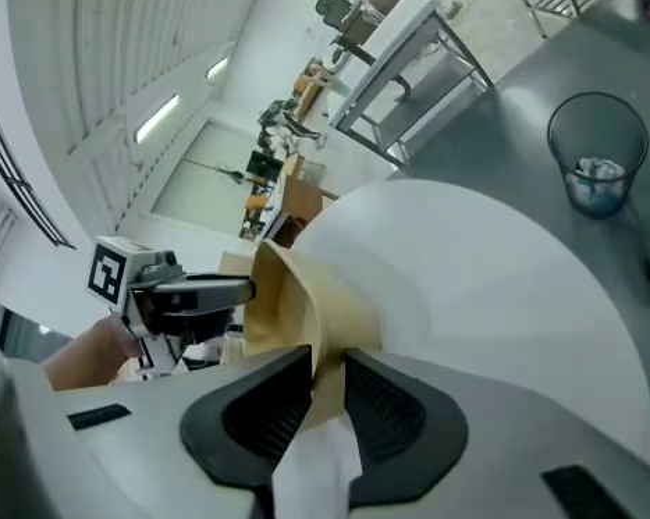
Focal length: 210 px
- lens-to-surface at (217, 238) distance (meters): 4.0
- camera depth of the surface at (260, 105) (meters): 5.2
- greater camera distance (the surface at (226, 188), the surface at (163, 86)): surface at (226, 188)
